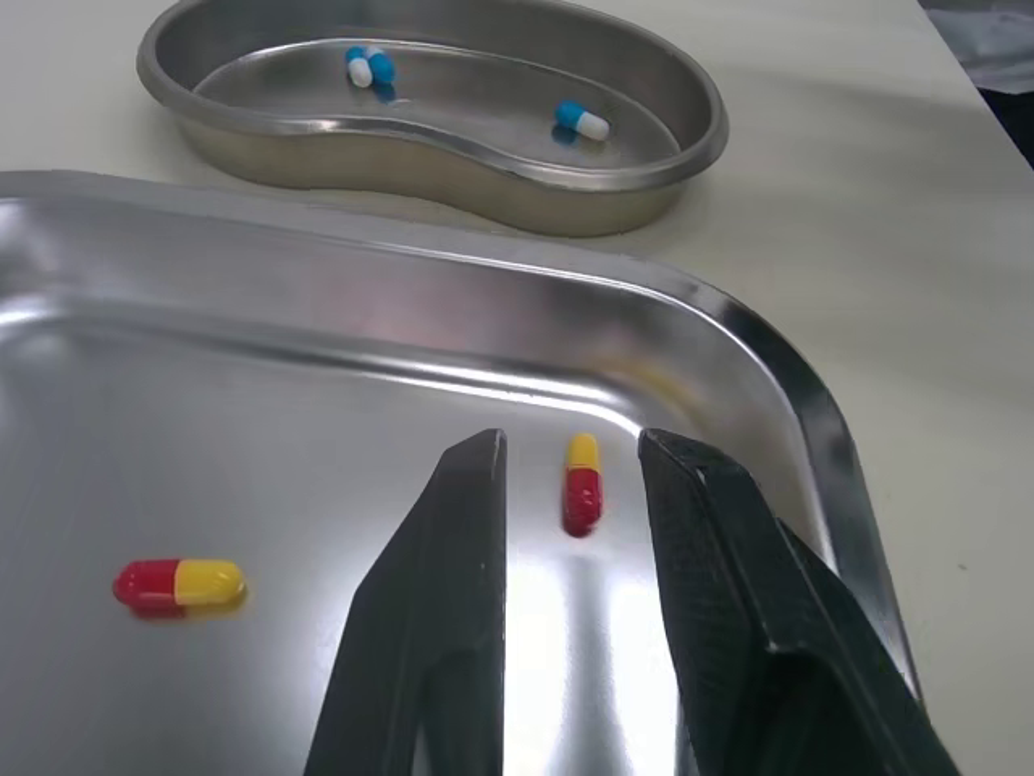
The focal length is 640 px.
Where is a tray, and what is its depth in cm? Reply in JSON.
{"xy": [249, 76], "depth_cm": 20.9}
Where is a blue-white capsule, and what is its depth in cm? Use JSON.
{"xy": [572, 117], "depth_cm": 22.0}
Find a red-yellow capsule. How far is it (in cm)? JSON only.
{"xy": [584, 480], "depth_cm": 13.1}
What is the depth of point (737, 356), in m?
0.133
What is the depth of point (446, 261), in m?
0.139
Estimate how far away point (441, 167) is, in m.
0.169
